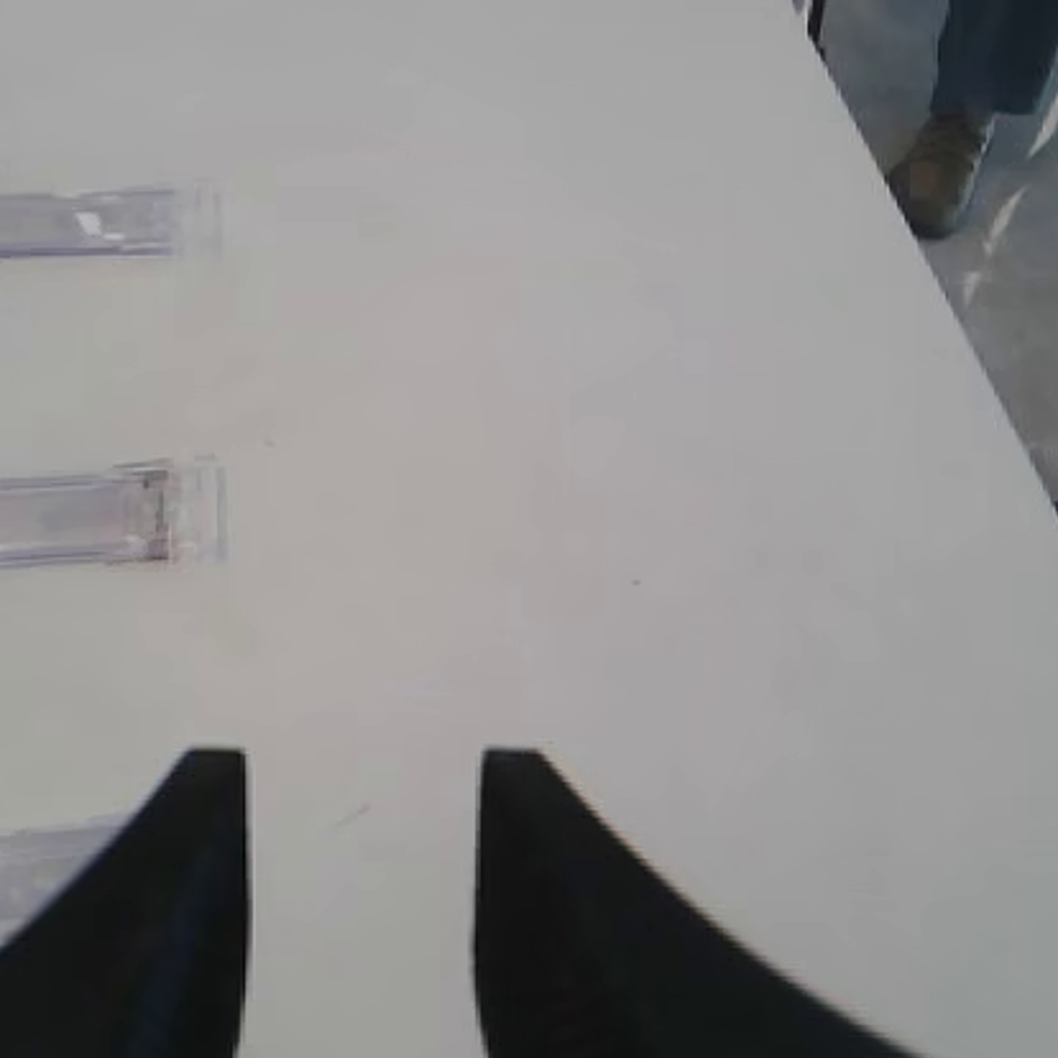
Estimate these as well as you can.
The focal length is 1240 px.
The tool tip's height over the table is 19.9 cm.
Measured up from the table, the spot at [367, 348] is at 0.0 cm.
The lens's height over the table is 31.3 cm.
